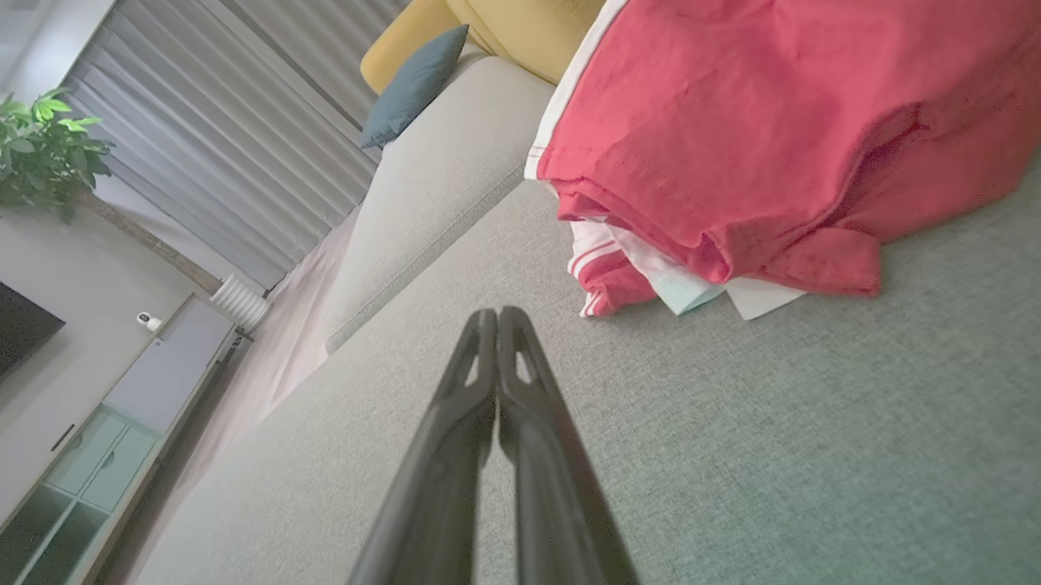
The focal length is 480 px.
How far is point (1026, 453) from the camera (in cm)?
11.1
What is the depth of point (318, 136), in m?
3.743
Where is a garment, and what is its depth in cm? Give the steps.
Pixel: (794, 99)
Endpoints: (624, 1), (1018, 182)
Size in pixels = √((1018 - 624)² + (182 - 1)²) = 434 px
Real size ≈ 17.2 cm
Distance from the camera = focal length · real size / size in pixels = 480 · 17.2 / 434 = 19.0 cm
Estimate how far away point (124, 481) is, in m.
2.077
